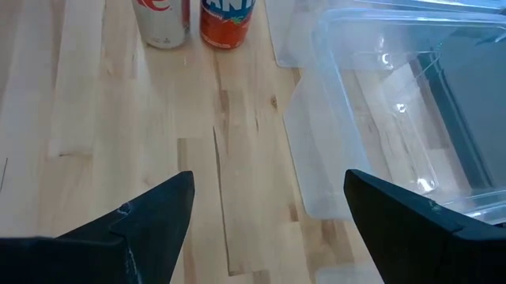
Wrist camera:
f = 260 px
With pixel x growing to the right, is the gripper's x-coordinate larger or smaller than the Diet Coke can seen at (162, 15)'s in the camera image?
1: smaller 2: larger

2

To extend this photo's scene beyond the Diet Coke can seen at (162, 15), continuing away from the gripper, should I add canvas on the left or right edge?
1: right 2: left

2

